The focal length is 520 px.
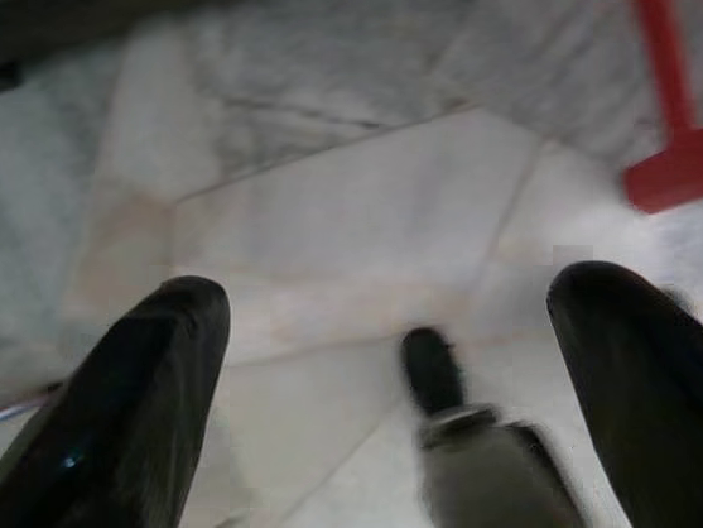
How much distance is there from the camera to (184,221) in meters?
0.668

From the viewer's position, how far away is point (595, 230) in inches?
24.62

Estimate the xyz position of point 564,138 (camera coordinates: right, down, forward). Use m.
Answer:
(0.260, -0.153, 0.623)

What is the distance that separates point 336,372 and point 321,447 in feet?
0.329

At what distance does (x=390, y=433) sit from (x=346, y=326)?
0.483 ft

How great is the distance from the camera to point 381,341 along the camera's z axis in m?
0.650

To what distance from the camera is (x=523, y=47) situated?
622mm

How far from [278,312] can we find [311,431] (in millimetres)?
158

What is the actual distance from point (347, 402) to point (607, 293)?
0.597m

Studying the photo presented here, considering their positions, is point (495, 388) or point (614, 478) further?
point (495, 388)

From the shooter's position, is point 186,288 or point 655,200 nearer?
point 186,288

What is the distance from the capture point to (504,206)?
63.3 cm

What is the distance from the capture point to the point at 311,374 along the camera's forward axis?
0.658 meters

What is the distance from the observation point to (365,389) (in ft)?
2.143

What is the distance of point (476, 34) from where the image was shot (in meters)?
0.626

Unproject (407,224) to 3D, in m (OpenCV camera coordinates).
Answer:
(0.069, -0.049, 0.643)
